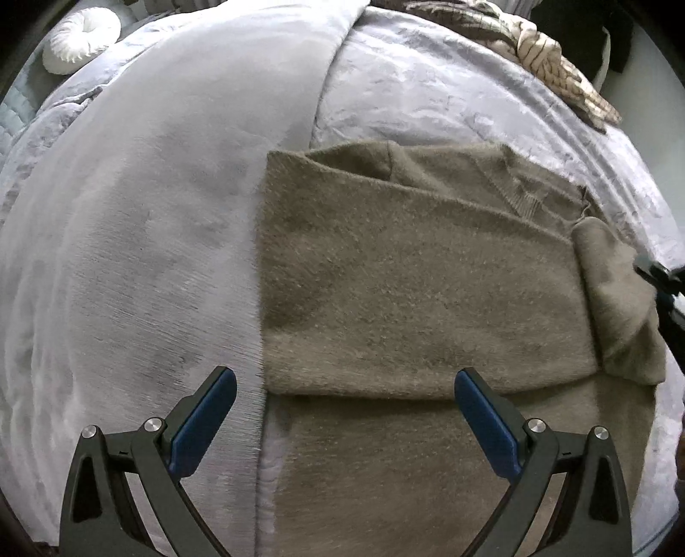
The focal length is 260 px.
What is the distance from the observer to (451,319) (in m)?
0.139

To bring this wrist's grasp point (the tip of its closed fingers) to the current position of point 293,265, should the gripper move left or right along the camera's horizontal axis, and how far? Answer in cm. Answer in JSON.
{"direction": "left", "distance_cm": 2.7}

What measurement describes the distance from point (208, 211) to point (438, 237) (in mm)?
145

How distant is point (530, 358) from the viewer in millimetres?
130

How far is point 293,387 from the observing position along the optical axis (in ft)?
0.407

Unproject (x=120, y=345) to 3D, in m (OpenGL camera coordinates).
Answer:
(-0.131, -0.032, -0.112)

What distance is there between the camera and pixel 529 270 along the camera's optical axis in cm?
15.0

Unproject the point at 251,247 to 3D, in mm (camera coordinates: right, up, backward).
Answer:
(-54, 26, -149)

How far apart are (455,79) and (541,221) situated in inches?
8.35

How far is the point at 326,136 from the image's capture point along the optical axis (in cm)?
18.0

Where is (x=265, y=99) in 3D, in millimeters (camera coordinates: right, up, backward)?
(-65, 162, -173)

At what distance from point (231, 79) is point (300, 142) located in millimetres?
118

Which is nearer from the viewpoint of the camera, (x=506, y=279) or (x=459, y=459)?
(x=459, y=459)

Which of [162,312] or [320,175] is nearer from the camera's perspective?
[162,312]

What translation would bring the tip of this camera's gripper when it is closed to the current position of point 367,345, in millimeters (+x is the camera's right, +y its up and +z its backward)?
(13, 7, -3)

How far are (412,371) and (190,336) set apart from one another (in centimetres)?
12.3

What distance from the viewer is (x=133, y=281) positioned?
0.405ft

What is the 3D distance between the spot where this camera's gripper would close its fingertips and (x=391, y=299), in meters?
0.042

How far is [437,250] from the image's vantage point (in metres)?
0.152

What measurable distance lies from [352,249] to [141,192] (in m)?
0.155

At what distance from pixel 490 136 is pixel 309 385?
0.259m

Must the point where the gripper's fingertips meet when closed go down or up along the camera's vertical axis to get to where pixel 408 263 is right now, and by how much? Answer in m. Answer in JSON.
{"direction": "up", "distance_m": 0.050}

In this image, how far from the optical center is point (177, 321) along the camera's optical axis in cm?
12.7

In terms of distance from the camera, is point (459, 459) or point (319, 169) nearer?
point (459, 459)

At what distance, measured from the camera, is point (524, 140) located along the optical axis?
0.194 metres
